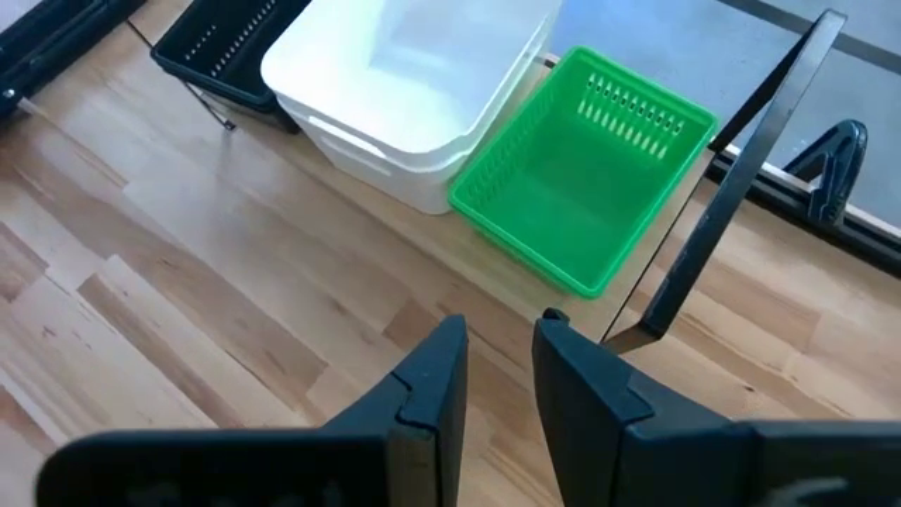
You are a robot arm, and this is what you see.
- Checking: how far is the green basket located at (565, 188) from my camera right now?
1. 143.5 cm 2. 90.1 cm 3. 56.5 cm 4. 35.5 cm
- 4
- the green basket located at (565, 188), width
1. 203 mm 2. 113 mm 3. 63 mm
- 2
